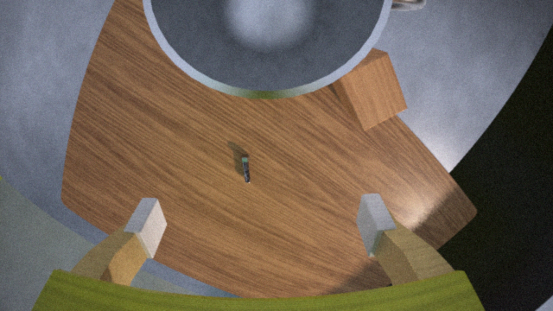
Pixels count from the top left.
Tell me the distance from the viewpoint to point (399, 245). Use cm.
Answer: 7.9 cm
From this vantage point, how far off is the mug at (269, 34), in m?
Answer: 0.170 m
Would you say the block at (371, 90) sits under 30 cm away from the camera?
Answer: yes
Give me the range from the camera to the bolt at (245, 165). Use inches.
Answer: 8.7 in
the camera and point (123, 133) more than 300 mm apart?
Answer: no
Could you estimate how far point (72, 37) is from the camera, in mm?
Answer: 161 mm
